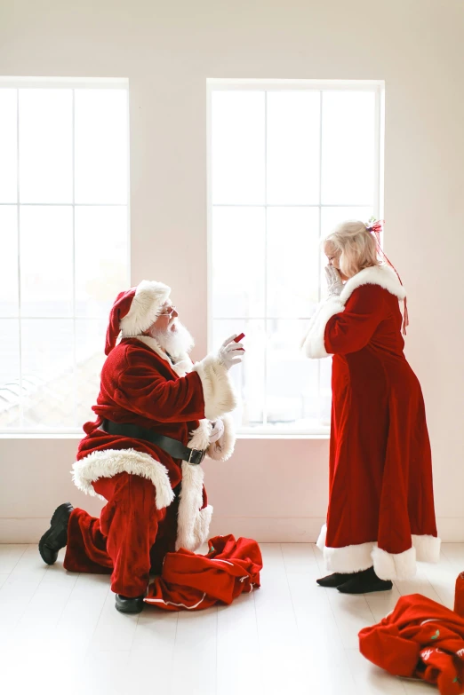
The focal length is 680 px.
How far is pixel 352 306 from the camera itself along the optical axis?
287 cm

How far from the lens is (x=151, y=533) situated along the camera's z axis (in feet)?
9.41

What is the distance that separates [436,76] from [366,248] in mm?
1187

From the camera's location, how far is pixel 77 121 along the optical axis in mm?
3652

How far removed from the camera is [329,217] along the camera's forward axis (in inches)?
146

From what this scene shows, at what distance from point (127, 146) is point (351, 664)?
2.65 metres

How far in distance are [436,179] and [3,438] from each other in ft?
8.69

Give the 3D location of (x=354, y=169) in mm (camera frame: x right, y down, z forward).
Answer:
(664, -966, 3695)

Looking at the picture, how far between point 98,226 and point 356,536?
6.88 ft

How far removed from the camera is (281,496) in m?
3.62

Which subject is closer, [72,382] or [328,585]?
[328,585]

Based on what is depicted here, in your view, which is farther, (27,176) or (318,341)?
(27,176)

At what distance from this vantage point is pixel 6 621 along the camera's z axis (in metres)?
2.71

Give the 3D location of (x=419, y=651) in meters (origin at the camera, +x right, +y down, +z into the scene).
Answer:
(0.64, 1.04, 2.31)

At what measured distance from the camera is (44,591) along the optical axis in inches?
118

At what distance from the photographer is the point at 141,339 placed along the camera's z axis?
2.97 meters

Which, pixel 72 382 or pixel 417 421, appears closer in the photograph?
pixel 417 421

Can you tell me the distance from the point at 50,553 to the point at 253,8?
2898 mm

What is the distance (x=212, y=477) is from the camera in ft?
11.8

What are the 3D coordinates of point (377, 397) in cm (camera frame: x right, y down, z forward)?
(62, 21, 291)

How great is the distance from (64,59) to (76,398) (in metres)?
1.76
